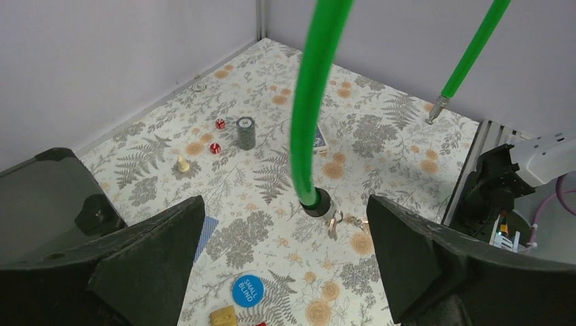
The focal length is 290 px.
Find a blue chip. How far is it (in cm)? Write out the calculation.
Pixel: (248, 285)
Opposite edges: (232, 291), (263, 291)
Span in pixels = 263 − 232 = 31 px
Physical span ≈ 5.0 cm
Distance = focal length × physical span ÷ span in pixels = 290 × 5.0 ÷ 31 = 46.8 cm
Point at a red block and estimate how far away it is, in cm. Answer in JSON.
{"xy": [214, 147], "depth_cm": 65.0}
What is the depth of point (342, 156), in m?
0.665
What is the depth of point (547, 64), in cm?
62.8
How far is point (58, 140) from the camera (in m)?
0.610
